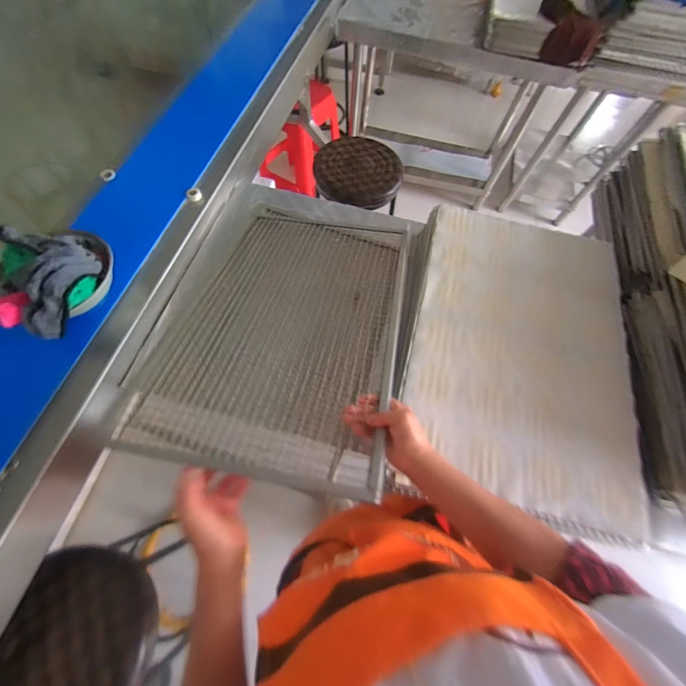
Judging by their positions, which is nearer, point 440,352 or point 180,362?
point 440,352

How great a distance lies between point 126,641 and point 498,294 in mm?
915

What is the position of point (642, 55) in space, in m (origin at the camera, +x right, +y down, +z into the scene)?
(0.970, -0.932, 0.943)

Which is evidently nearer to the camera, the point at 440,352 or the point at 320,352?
the point at 440,352

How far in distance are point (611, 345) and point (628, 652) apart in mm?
509

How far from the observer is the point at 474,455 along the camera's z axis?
0.449m

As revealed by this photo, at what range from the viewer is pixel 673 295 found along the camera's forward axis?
493mm

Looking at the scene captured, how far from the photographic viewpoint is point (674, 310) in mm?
483

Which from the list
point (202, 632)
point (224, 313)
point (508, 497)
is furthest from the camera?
point (224, 313)

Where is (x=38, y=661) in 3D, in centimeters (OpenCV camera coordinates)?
(-52.6, 54.9, 50.3)

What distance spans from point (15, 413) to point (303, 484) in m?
0.729

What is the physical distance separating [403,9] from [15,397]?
177.8 centimetres

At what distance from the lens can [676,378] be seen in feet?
1.520

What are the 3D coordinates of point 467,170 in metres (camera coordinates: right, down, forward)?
(0.682, -0.941, 1.588)

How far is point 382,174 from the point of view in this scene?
0.972 metres

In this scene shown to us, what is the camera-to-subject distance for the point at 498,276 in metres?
0.577

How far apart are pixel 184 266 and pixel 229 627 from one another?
63.6cm

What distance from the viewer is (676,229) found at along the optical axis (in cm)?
54.4

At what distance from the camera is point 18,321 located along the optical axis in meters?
0.482

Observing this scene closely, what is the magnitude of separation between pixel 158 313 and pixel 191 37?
82.58 inches

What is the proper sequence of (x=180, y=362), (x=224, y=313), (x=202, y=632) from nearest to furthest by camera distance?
(x=202, y=632), (x=180, y=362), (x=224, y=313)

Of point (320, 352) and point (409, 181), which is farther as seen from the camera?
point (409, 181)

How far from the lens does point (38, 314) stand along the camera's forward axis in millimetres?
476
